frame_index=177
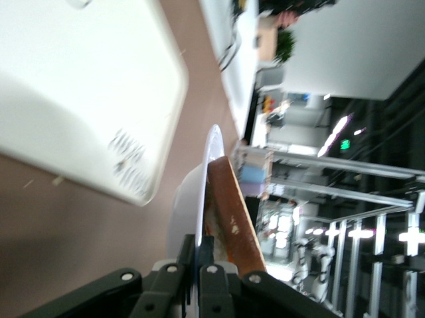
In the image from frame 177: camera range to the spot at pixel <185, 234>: 16.7 cm
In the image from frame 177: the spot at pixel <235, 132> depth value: 119.3 cm
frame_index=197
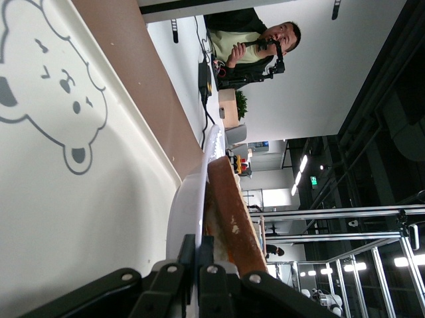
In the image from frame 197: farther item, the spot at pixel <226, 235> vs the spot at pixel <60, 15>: The spot at pixel <60, 15>
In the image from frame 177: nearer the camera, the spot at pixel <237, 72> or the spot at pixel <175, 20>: The spot at pixel <175, 20>
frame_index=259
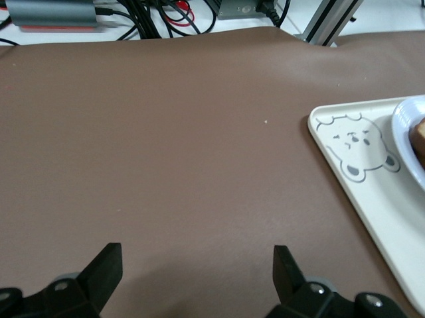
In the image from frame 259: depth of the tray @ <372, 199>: 30.7 cm
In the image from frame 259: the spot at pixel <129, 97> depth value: 29.6 cm
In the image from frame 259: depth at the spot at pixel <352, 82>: 42.2 cm
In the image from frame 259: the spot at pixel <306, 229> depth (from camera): 26.6 cm
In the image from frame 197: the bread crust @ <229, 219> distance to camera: 16.5 cm
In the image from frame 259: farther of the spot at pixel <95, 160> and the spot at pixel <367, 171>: The spot at pixel <367, 171>
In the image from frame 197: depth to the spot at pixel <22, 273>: 15.1 cm
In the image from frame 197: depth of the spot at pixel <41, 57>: 17.9 cm
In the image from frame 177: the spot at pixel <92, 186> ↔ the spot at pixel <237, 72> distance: 87.5 cm
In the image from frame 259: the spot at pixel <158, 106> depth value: 29.9 cm
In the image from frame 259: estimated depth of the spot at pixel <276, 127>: 32.9 cm
